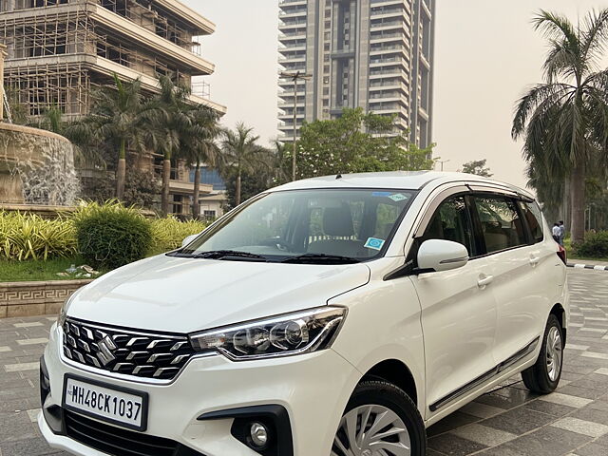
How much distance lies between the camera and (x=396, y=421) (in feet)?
8.53

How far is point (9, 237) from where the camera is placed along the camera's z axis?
895cm

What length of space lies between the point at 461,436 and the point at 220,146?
44254 mm

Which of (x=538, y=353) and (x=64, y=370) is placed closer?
(x=64, y=370)

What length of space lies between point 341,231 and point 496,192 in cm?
157

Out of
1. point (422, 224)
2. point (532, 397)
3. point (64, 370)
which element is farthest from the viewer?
point (532, 397)

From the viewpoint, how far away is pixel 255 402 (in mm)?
2127

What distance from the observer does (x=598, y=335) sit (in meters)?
7.31

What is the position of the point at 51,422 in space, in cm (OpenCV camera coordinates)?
(-116, 89, 261)

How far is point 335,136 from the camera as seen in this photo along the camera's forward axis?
34625mm

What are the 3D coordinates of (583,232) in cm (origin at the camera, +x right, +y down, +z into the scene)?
(1255, 19, 2545)

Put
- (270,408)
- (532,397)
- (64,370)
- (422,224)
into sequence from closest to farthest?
1. (270,408)
2. (64,370)
3. (422,224)
4. (532,397)

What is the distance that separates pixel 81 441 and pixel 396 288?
5.15 ft

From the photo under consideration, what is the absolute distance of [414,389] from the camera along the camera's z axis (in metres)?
2.78

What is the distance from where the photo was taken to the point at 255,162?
166ft

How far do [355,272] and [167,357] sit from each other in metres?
0.93

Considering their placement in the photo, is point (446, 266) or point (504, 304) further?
point (504, 304)

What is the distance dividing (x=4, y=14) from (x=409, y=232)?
6057cm

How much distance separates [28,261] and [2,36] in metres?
54.2

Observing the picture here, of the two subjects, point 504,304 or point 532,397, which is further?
point 532,397

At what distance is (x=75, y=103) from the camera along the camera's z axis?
163 ft

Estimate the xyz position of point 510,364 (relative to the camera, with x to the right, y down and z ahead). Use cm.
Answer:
(139, 92, 381)

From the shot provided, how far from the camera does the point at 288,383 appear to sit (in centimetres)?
215
